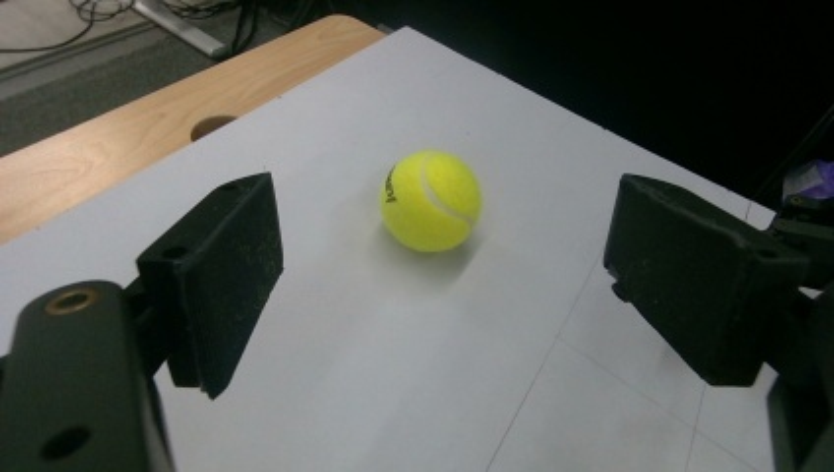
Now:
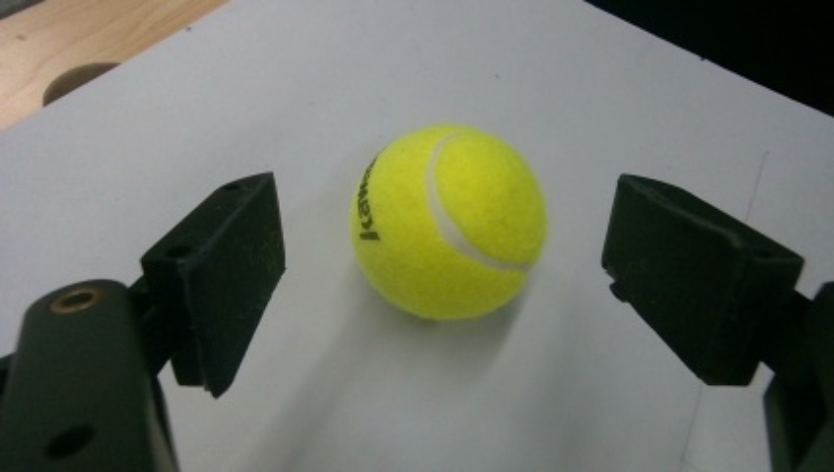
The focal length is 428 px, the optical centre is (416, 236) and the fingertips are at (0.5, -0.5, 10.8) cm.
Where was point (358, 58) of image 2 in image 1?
[382, 119]
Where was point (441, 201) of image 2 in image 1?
[426, 180]
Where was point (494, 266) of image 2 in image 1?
[451, 213]
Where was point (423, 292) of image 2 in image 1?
[417, 226]
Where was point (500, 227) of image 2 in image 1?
[454, 194]
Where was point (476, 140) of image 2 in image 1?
[445, 157]
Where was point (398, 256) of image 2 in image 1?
[405, 208]
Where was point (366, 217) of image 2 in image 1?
[390, 190]
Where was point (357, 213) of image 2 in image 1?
[384, 191]
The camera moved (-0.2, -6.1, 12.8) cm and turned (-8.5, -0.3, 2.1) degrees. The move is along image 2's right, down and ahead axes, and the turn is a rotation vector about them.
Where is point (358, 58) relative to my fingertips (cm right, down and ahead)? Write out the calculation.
Match in image 1: (382, 119)
Lens distortion: small, but the parallax is too slight for a reliable depth
Depth by eye ≈ 24.1 cm
Right of the camera = (x - centre x) · depth / focal length = (358 - 416) · 24.1 / 428 = -3.3 cm
Down from the camera = (y - centre y) · depth / focal length = (58 - 236) · 24.1 / 428 = -10.0 cm
Offset = (right, down, depth) - fingertips = (-3.3, -10.0, 24.1) - (0.5, -0.5, 10.8) = (-3.8, -9.5, 13.3) cm
Between the fingers? no
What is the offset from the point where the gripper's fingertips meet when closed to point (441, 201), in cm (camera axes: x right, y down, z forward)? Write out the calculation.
Match in image 1: (426, 180)
Lens distortion: small
Corrected for the turn = (426, 180) rotated by (8.5, 0.3, -2.1) degrees = (425, 113)
Disparity in y = 113 - 201 = -88 px
Pixels from centre = 113 - 236 = -123 px
Depth = (focal length · move down - pixels from centre · move ahead) / disparity = (428 · (-6.1) - (-123) · 12.8) / (-88) = (-2610.8 - (-1574.4)) / (-88) = -1036.4 / (-88) = 11.8 cm
Right of the camera = (x - centre x) · depth / focal length = (441 - 416) · 11.8 / 428 = 0.7 cm
Down from the camera = (y - centre y) · depth / focal length = (201 - 236) · 11.8 / 428 = -1.0 cm
Offset = (right, down, depth) - fingertips = (0.7, -1.0, 11.8) - (0.5, -0.5, 10.8) = (0.2, -0.5, 1.0) cm
Between the fingers? maybe
